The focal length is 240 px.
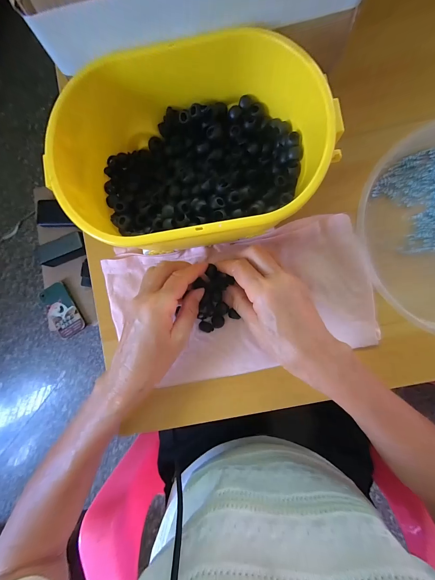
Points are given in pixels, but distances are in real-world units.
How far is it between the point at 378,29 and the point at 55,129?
0.513 meters

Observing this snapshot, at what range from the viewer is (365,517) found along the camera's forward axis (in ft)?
0.738

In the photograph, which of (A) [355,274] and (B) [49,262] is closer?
(A) [355,274]

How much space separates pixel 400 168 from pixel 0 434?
1351 millimetres

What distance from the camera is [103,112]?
0.241 m

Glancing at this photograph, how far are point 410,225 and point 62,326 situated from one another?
0.783 meters

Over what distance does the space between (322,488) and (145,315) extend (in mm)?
268

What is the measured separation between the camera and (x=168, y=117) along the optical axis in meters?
0.273

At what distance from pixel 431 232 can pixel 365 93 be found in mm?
313

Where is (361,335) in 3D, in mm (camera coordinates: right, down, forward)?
(164, 51, 277)

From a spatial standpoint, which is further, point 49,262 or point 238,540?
point 49,262

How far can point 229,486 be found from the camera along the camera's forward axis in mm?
269

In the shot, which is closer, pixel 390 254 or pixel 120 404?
pixel 120 404

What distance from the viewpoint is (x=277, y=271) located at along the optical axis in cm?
22.3

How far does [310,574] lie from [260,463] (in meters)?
0.129

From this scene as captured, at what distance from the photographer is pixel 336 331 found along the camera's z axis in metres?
0.285

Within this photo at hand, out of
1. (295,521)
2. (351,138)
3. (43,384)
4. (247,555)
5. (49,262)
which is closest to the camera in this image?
(247,555)

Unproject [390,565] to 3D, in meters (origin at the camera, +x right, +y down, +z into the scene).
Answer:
(0.132, 0.209, 0.185)

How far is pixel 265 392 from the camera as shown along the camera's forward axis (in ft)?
0.953

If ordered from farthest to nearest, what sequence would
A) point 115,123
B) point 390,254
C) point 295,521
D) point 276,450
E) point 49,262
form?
point 49,262
point 276,450
point 390,254
point 115,123
point 295,521

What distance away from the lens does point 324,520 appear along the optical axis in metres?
0.229

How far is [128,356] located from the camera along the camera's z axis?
21.7 centimetres

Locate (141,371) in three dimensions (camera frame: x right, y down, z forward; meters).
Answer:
(-0.066, 0.071, 0.213)
